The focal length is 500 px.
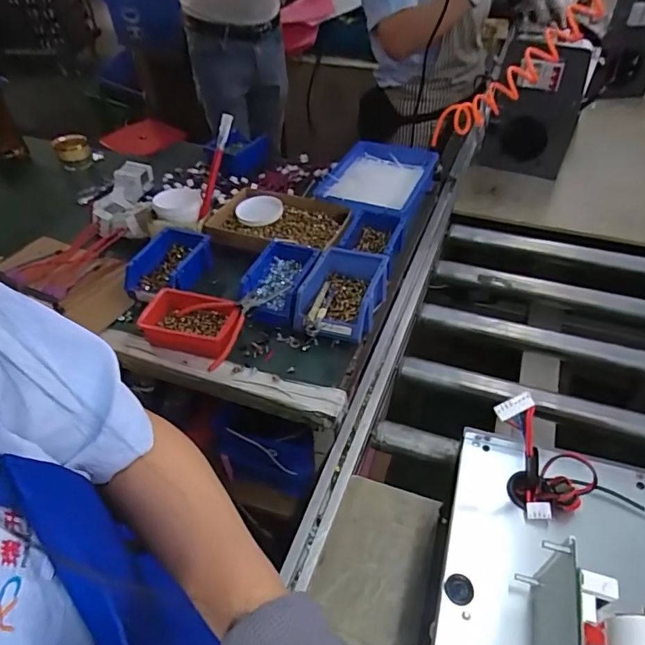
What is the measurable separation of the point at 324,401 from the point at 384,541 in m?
0.221

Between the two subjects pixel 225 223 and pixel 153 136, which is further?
pixel 153 136

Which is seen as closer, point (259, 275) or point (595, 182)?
point (259, 275)

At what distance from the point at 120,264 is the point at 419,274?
1.995 ft

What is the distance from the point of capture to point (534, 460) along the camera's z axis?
1.567ft

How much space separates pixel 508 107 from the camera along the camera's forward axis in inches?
47.71

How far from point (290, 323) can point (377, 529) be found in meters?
0.368

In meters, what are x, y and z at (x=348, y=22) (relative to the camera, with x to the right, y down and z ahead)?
(0.108, -1.182, 2.037)

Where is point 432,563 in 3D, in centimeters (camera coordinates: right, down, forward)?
(13.9, 30.2, 61.3)

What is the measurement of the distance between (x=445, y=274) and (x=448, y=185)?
326 millimetres

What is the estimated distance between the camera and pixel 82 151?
3.952 ft

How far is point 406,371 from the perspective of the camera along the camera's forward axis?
2.882 feet

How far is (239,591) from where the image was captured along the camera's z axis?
26.8cm

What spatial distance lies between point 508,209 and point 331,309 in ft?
1.932

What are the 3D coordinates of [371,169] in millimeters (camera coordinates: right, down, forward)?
(122, -371, 1235)

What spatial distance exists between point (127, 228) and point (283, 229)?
12.69 inches

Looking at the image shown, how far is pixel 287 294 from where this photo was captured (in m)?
0.883

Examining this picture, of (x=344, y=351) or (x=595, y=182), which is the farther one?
(x=595, y=182)

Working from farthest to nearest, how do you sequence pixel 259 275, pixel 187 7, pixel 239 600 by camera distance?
pixel 187 7 → pixel 259 275 → pixel 239 600

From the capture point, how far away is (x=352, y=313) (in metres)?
0.890

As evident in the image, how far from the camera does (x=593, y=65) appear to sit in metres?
1.287

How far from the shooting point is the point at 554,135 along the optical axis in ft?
4.044

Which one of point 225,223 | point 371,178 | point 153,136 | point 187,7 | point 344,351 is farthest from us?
point 153,136
